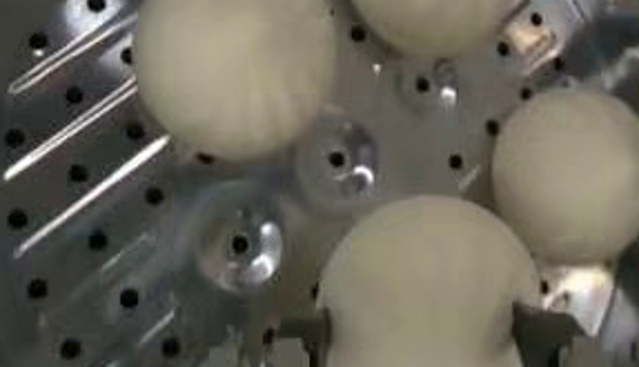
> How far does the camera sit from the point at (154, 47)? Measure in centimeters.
about 24.2 cm
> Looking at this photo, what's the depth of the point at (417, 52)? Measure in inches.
about 11.5 in
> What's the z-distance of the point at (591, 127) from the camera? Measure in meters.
about 0.276 m
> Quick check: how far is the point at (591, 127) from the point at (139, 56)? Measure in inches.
about 6.6 in
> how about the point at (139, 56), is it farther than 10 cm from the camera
yes
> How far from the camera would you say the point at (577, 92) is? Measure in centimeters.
about 29.2 cm
